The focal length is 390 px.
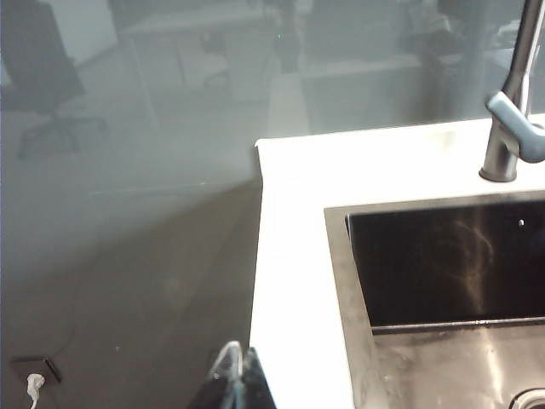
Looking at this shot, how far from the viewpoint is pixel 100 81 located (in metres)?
0.558

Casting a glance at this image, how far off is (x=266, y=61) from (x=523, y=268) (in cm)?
45.3

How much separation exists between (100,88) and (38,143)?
0.482ft

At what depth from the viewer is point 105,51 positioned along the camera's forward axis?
53.5 centimetres

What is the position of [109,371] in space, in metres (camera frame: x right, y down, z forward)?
(-0.401, 0.390, 0.915)

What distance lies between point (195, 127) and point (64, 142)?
8.29 inches

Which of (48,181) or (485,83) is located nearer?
(485,83)

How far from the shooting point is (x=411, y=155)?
59.4 cm

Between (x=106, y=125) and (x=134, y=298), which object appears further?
(x=134, y=298)

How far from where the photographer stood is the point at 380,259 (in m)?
0.533

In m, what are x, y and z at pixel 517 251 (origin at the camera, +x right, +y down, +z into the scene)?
(0.316, 0.062, 0.517)

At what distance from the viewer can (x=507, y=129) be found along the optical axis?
1.469 ft

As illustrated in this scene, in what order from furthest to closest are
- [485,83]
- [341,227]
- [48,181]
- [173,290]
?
[173,290], [48,181], [485,83], [341,227]

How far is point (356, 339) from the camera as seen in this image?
0.328 metres

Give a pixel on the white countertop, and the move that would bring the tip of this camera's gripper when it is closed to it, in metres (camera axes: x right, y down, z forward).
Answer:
(294, 256), offset (0.026, 0.021, 0.348)

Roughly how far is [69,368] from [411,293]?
0.813m

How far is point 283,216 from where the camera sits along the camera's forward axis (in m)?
0.524

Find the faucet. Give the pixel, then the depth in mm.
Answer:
(510,119), 437 mm

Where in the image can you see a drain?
[532,400]

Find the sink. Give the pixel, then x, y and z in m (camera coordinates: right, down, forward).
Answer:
(443, 265), at (0.225, 0.082, 0.534)

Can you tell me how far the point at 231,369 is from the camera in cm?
8.9
